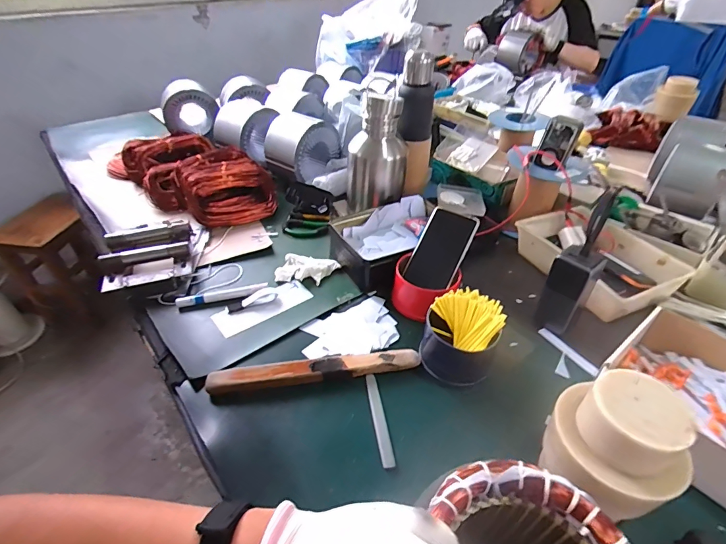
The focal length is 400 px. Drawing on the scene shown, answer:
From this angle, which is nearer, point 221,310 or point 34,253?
point 221,310

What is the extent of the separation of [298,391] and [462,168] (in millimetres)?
628

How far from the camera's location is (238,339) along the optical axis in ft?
1.934

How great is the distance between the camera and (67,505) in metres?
0.280

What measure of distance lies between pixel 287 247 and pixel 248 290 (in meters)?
0.137

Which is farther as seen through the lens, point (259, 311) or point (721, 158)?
point (721, 158)

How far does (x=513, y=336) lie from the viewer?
0.609 m

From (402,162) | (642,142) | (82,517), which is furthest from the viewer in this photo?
(642,142)

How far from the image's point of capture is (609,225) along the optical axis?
749mm

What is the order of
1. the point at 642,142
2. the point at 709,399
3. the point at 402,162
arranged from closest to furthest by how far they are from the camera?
the point at 709,399, the point at 402,162, the point at 642,142

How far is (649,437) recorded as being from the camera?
32.4cm

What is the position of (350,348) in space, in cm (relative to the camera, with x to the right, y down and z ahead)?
(-1.9, 11.2, 58.1)

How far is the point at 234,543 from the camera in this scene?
0.266 metres

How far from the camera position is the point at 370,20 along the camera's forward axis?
1.454 m

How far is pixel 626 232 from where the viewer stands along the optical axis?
731 mm

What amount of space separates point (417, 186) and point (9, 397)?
1623 mm

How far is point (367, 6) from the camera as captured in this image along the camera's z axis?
1.468 meters

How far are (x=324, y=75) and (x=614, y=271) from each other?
104.5 cm

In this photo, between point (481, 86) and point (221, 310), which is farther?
point (481, 86)

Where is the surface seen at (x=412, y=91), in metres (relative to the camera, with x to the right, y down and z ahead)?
(0.099, -0.359, 0.789)

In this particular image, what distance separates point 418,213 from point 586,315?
351mm

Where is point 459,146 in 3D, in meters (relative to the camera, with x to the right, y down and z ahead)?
(0.235, -0.305, 0.965)

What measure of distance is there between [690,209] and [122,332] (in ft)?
5.904
